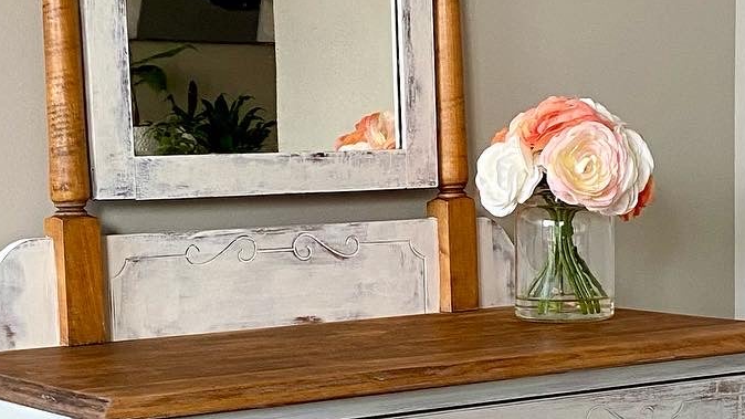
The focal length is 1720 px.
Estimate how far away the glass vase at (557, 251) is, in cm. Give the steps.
Edges: (548, 197), (548, 321)
Actual span ≈ 15.6 cm
Span in the image = 321 − 197 = 124 px
Distance from the camera = focal length × actual span ÷ span in the image = 1720 × 15.6 ÷ 124 = 216.4 cm
